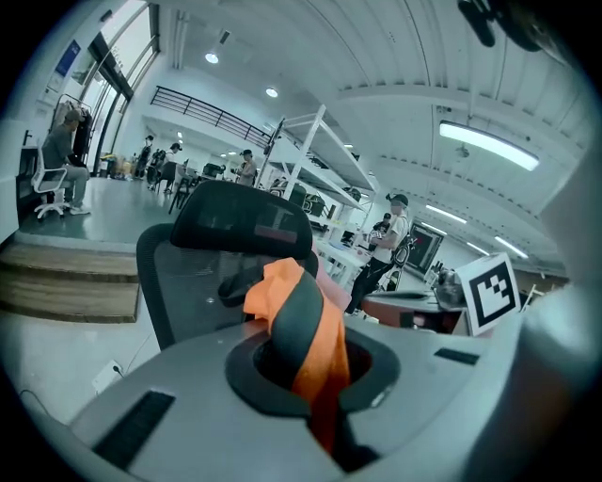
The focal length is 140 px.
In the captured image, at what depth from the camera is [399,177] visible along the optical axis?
3180 millimetres

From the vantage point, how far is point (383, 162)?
274.3 centimetres

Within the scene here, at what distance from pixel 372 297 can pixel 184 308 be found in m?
0.412

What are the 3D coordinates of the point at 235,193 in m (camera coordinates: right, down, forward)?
(-0.160, -0.106, 0.302)

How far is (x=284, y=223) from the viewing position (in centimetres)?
37.5

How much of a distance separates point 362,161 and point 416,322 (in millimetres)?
3194

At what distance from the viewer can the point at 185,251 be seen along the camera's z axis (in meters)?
0.274

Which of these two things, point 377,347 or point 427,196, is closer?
point 377,347

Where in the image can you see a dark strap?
(298,319)

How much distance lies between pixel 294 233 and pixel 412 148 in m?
2.953

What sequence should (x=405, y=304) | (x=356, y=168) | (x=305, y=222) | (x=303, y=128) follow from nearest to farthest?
1. (x=405, y=304)
2. (x=305, y=222)
3. (x=303, y=128)
4. (x=356, y=168)

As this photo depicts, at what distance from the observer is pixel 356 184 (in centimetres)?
236.1

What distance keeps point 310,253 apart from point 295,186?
3.260 ft

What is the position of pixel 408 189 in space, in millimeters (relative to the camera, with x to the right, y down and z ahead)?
(3170, -1514, 3634)

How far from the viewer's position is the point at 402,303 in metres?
0.144

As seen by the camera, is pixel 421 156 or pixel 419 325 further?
pixel 421 156

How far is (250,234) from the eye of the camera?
339 millimetres

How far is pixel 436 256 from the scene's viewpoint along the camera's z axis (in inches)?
214.17
